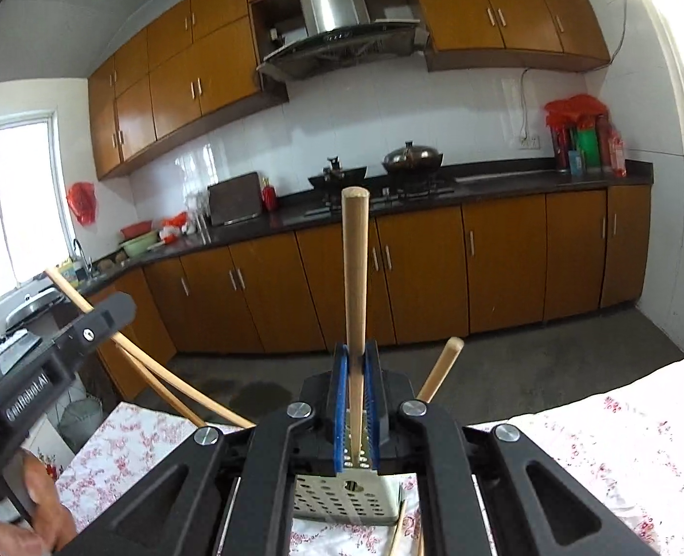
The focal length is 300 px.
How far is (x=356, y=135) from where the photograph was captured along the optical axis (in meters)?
1.669

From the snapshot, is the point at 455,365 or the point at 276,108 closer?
the point at 455,365

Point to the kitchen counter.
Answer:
(503,180)

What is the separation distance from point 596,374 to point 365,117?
184.2 cm

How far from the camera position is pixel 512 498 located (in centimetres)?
4.3

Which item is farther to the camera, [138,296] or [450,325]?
[138,296]

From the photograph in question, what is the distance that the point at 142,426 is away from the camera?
43.6 cm

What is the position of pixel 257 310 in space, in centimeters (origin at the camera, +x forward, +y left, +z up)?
(157.6, 45.4, -17.6)

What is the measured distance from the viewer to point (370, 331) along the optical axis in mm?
1509

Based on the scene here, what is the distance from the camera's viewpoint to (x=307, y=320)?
154.2 centimetres

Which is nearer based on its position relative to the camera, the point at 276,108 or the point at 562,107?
the point at 562,107

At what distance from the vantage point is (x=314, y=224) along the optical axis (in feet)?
4.378

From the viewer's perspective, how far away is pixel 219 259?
4.930ft

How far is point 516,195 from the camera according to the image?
110.9cm

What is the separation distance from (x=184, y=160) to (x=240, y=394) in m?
1.726

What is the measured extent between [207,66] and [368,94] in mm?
985

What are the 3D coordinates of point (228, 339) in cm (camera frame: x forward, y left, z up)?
(171.4, 69.0, -37.2)

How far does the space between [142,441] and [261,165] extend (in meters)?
1.794
